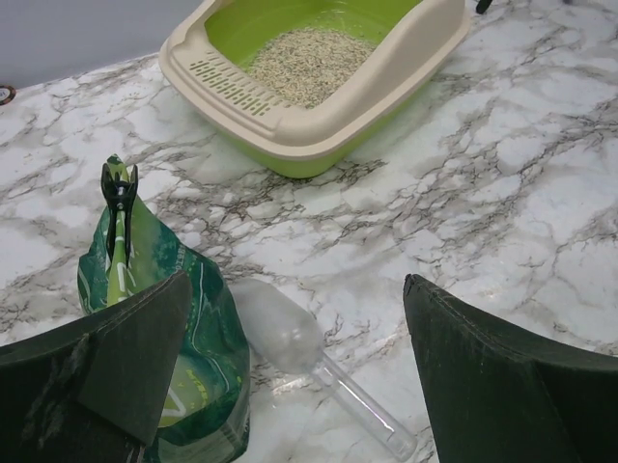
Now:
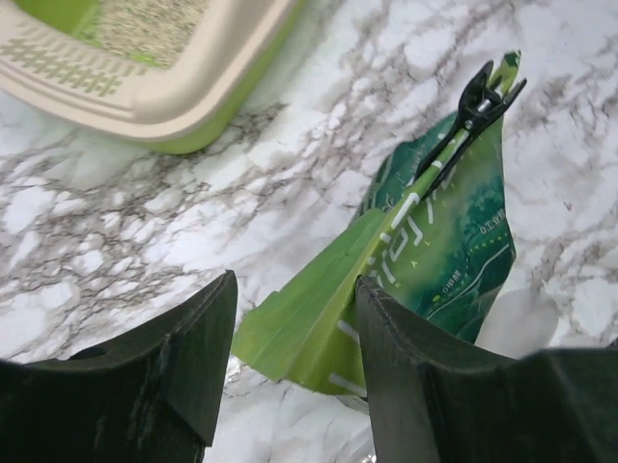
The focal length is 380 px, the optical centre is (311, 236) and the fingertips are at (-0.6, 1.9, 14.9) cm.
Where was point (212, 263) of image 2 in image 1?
[289, 272]
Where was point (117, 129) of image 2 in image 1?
[256, 142]
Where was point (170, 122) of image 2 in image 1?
[296, 148]
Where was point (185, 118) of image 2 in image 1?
[309, 148]
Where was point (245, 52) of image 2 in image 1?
[368, 114]
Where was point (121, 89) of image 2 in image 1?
[268, 113]
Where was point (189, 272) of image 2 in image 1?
[267, 273]
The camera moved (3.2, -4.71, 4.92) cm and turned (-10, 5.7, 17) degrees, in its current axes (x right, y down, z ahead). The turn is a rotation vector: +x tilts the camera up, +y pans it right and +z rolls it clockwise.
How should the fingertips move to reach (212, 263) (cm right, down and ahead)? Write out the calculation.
Same point in image 1: (289, 272)
Lens distortion: small
Without the rotation = (289, 272) rotated by (10, -5.7, -17) degrees = (253, 217)
Disparity in y = 217 - 263 = -46 px
Pixels from centre = 217 - 236 = -19 px
Depth = (focal length · move down - pixels from centre · move ahead) / disparity = (380 · (-4.71) - (-19) · 4.92) / (-46) = (-1789.8 - (-93.48)) / (-46) = -1696.32 / (-46) = 36.9 cm
Right of the camera = (x - centre x) · depth / focal length = (212 - 311) · 36.9 / 380 = -9.6 cm
Down from the camera = (y - centre y) · depth / focal length = (263 - 236) · 36.9 / 380 = 2.6 cm
Offset = (right, down, depth) - fingertips = (-9.6, 2.6, 36.9) - (-0.6, 1.9, 14.9) = (-9.0, 0.7, 22.0) cm
Would the fingertips close on that exact spot? no
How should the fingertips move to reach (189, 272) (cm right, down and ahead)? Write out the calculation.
Same point in image 1: (267, 273)
Lens distortion: small
Without the rotation = (267, 273) rotated by (10, -5.7, -17) degrees = (232, 225)
Disparity in y = 225 - 272 = -47 px
Pixels from centre = 225 - 236 = -11 px
Depth = (focal length · move down - pixels from centre · move ahead) / disparity = (380 · (-4.71) - (-11) · 4.92) / (-47) = (-1789.8 - (-54.12)) / (-47) = -1735.68 / (-47) = 36.9 cm
Right of the camera = (x - centre x) · depth / focal length = (189 - 311) · 36.9 / 380 = -11.8 cm
Down from the camera = (y - centre y) · depth / focal length = (272 - 236) · 36.9 / 380 = 3.5 cm
Offset = (right, down, depth) - fingertips = (-11.8, 3.5, 36.9) - (-0.6, 1.9, 14.9) = (-11.2, 1.6, 22.0) cm
Would the fingertips close on that exact spot? no
